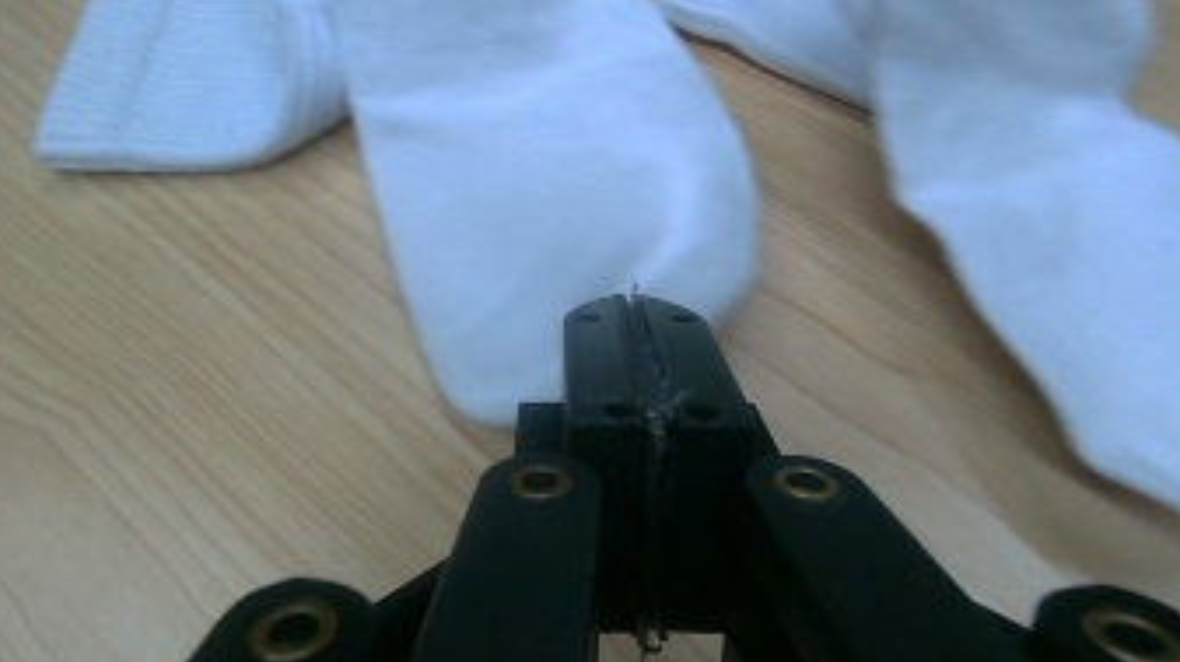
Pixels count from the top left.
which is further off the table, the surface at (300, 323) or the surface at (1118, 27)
The surface at (1118, 27).
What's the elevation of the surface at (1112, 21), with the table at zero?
2.5 cm.
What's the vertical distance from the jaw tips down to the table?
3.8 cm.
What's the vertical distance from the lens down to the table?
14.1 cm.
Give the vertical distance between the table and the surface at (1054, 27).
2.6 cm.
